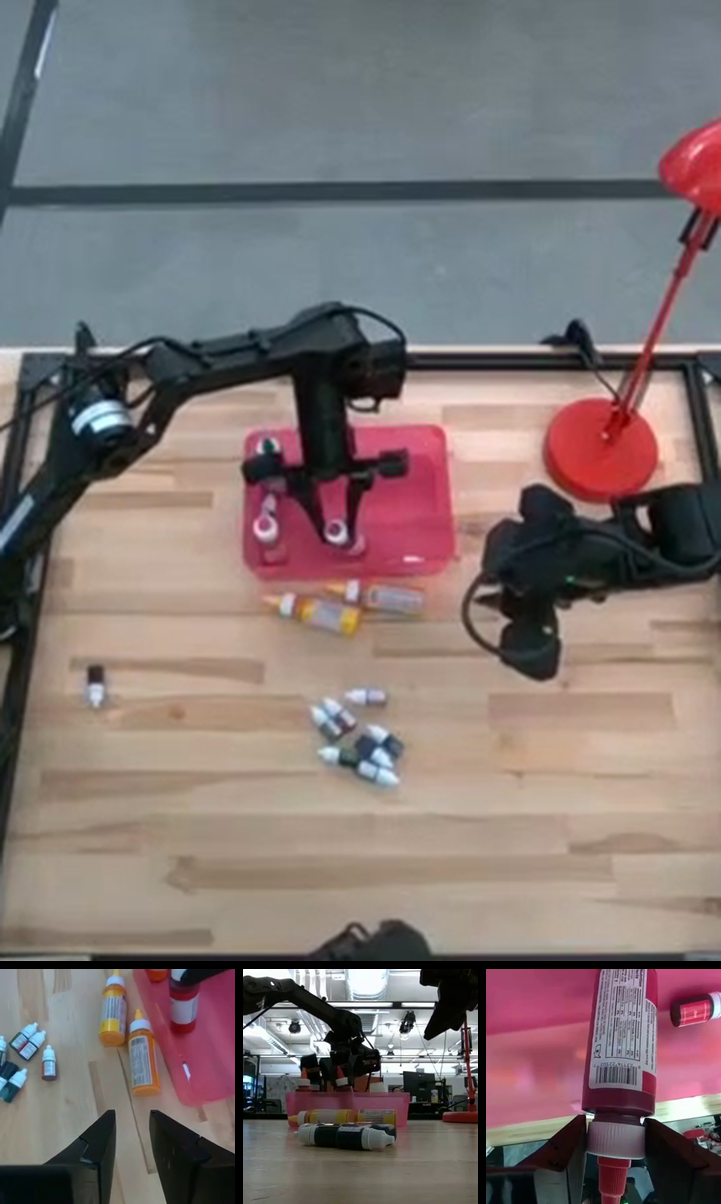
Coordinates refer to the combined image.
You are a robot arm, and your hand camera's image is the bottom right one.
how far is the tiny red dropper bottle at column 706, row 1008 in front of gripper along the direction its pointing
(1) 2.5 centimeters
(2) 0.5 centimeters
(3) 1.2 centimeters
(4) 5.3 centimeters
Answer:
4
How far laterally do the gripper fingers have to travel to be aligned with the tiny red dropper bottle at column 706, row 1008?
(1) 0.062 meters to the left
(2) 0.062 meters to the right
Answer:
2
